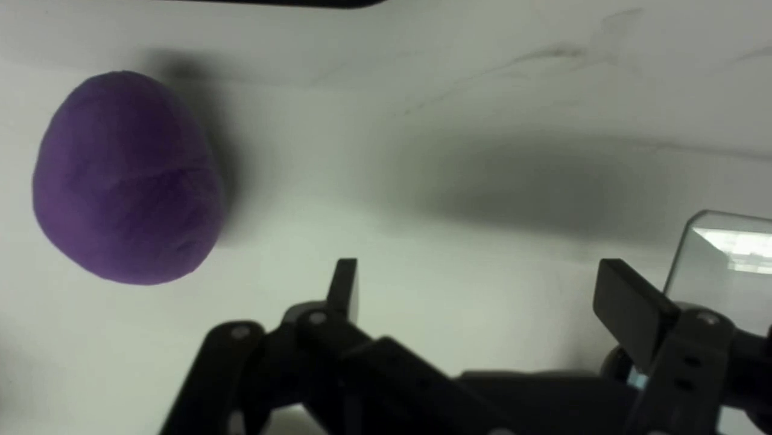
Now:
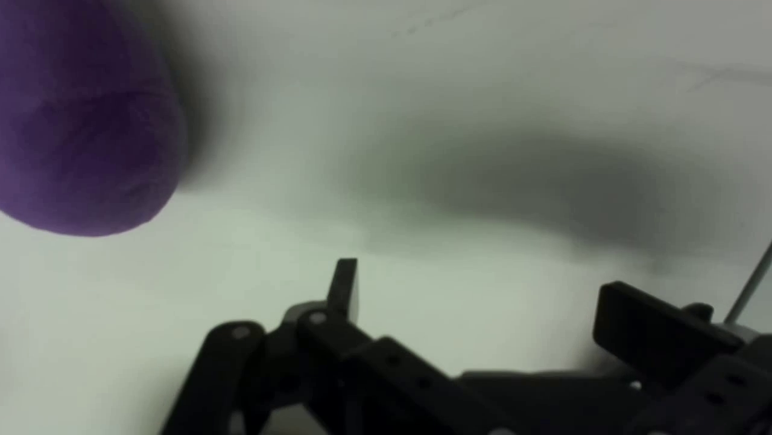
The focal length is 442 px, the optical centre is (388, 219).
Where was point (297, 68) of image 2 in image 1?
[317, 142]
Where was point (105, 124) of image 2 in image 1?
[163, 196]
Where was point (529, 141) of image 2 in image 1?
[516, 199]
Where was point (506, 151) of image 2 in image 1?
[497, 208]
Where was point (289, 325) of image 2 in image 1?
on the gripper
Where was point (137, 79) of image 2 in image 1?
[188, 158]
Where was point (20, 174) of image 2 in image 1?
[98, 236]
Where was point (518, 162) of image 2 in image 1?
[509, 218]
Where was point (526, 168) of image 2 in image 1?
[516, 222]
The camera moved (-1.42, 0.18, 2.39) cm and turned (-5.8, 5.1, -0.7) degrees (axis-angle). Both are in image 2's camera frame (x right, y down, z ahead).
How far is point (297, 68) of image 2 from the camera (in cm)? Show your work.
In image 1: (317, 142)
Lens distortion: small
With the camera's turn undone = (317, 142) rotated by (5.8, -5.1, 0.7) degrees = (275, 92)
Disparity in y = 92 - 68 = 24 px
Pixels from centre = 92 - 219 = -127 px
Depth = (focal length * move down - pixels from centre * move ahead) / disparity = (442 * 0.18 - (-127) * 2.39) / 24 = (79.56 - (-303.53)) / 24 = 383.09 / 24 = 16.0 cm
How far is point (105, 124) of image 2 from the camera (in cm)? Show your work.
In image 1: (163, 196)
Lens distortion: small
With the camera's turn undone = (163, 196) rotated by (5.8, -5.1, 0.7) degrees = (109, 145)
Disparity in y = 145 - 124 = 21 px
Pixels from centre = 145 - 219 = -74 px
Depth = (focal length * move down - pixels from centre * move ahead) / disparity = (442 * 0.18 - (-74) * 2.39) / 21 = (79.56 - (-176.86)) / 21 = 256.42 / 21 = 12.2 cm
